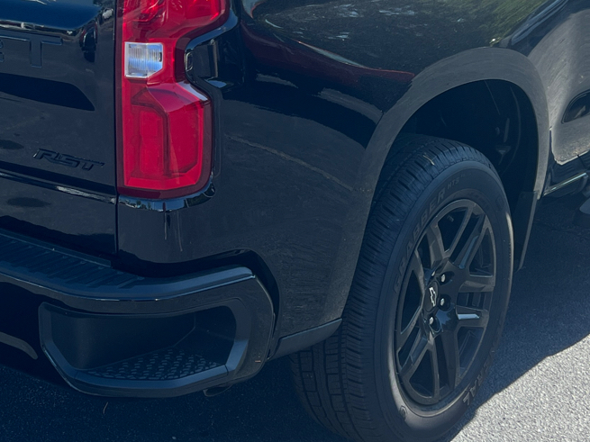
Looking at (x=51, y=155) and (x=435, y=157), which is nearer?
(x=51, y=155)

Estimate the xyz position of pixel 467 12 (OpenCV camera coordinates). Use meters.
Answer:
(0.46, -0.56, 2.96)

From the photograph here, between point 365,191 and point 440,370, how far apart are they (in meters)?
0.80

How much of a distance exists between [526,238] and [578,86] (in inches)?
20.4

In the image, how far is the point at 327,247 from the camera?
105 inches

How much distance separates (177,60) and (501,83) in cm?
138

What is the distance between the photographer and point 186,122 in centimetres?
226

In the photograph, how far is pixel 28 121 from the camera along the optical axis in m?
2.39

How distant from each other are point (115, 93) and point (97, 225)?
30 centimetres

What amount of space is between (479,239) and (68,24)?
153 cm

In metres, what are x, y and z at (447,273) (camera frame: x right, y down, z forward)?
(0.43, 0.14, 3.24)

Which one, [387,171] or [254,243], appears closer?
[254,243]

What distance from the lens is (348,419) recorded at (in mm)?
3011

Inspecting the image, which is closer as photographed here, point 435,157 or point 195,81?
point 195,81

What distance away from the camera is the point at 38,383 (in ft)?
12.0

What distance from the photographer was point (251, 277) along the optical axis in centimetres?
247

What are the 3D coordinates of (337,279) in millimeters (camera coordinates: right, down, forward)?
(100, 137, 2722)

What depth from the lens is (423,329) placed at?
3.18 metres

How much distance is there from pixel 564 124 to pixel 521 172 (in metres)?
0.22

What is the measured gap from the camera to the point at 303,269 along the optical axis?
2.62 metres

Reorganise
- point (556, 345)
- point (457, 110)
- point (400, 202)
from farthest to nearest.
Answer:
point (556, 345)
point (457, 110)
point (400, 202)

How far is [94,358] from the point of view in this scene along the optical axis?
2384 millimetres

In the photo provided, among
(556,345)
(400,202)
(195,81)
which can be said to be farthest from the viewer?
(556,345)
